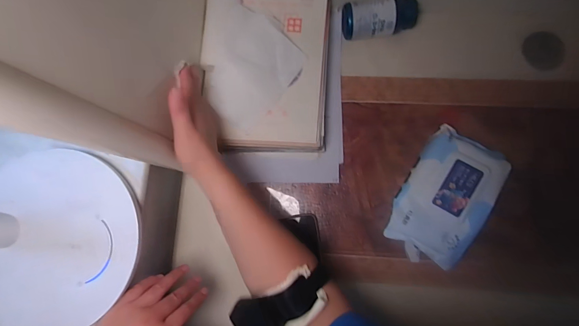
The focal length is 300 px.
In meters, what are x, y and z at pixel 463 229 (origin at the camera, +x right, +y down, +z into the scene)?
(0.243, 0.092, 0.417)

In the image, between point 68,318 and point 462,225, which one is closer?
point 68,318

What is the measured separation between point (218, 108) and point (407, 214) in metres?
0.321

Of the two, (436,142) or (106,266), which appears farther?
(436,142)

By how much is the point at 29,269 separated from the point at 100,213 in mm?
104

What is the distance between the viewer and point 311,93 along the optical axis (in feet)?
1.490

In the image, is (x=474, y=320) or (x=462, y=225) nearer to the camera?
(x=462, y=225)

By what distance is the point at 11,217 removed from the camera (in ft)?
1.139

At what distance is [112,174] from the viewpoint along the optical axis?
34.9 cm

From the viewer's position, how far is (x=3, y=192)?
36.1 centimetres

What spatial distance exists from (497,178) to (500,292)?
0.580ft

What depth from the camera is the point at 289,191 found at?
1.648 feet

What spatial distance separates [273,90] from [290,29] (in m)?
0.111

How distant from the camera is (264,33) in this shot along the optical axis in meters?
0.439

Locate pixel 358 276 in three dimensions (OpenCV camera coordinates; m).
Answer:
(0.111, 0.182, 0.477)

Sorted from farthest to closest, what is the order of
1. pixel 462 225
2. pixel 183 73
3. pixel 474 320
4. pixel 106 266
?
pixel 474 320, pixel 462 225, pixel 183 73, pixel 106 266

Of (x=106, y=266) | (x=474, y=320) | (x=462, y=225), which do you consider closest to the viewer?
(x=106, y=266)

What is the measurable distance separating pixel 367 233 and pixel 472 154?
7.64 inches

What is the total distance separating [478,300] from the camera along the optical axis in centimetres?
45.8

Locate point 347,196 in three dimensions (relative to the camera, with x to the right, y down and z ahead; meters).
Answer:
(0.095, 0.056, 0.492)

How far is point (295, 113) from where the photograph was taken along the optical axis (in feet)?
1.488

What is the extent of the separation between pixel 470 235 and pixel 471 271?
0.085 meters

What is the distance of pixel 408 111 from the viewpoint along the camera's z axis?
0.501 metres
